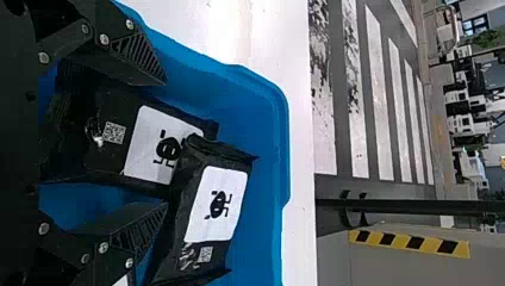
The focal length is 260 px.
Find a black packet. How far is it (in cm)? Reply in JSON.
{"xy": [112, 132], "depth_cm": 18.3}
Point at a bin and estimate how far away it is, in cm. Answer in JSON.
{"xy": [216, 91], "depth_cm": 24.7}
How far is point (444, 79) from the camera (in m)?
6.155
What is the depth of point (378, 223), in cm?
258.3
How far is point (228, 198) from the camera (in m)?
0.242
